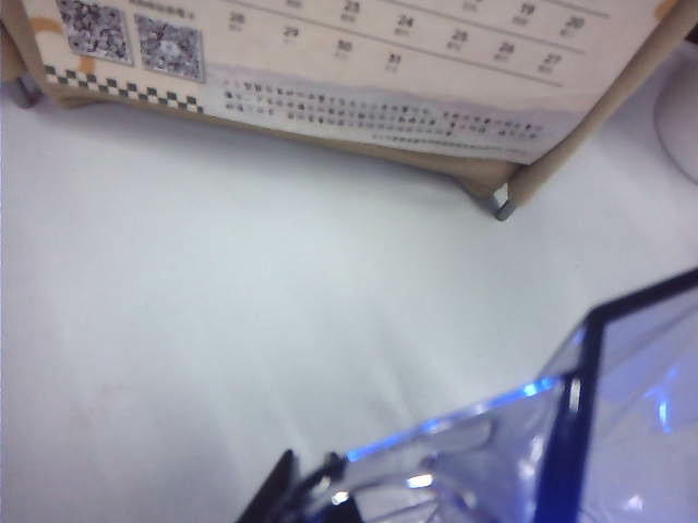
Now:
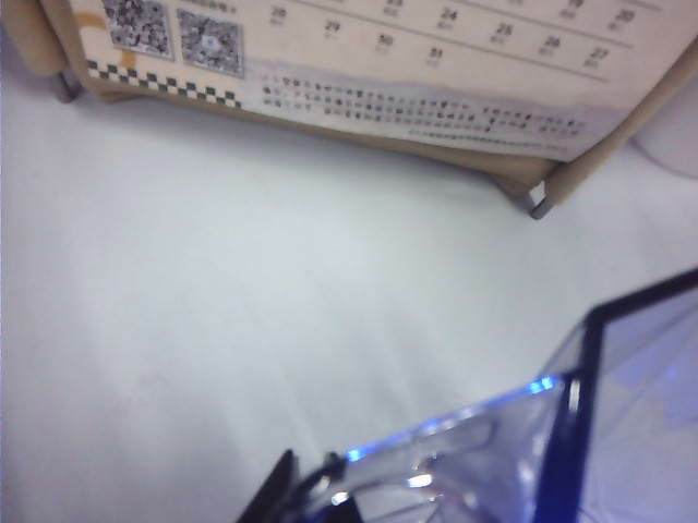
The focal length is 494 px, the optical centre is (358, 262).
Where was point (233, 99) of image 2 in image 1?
[195, 104]
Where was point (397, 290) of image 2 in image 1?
[365, 293]
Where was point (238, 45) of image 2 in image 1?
[197, 50]
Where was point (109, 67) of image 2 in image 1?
[67, 72]
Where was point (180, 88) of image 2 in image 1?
[141, 93]
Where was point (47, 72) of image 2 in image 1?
[5, 78]
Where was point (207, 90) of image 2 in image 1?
[168, 95]
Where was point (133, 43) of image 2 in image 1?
[91, 48]
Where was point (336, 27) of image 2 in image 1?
[295, 33]
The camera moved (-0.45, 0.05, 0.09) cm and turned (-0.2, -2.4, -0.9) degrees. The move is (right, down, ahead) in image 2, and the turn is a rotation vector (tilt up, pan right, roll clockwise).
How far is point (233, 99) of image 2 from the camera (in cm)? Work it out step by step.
Same point in image 1: (195, 104)
Lens distortion: small
Corrected for the turn = (195, 104) rotated by (0.2, 2.4, 0.9) degrees = (220, 102)
Parallax in x = 220 - 233 = -13 px
Pixels from centre = 220 - 358 = -138 px
Depth = (focal length · move right - pixels from centre · move ahead) / parallax = (494 · (-0.45) - (-138) · 0.09) / (-13) = (-222.3 - (-12.42)) / (-13) = -209.88 / (-13) = 16.1 cm
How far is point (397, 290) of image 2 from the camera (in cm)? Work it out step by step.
Same point in image 1: (365, 293)
Lens distortion: small
Corrected for the turn = (365, 293) rotated by (0.2, 2.4, 0.9) degrees = (385, 292)
Parallax in x = 385 - 397 = -12 px
Pixels from centre = 385 - 358 = 27 px
Depth = (focal length · move right - pixels from centre · move ahead) / parallax = (494 · (-0.45) - 27 · 0.09) / (-12) = (-222.3 - 2.43) / (-12) = -224.73 / (-12) = 18.7 cm
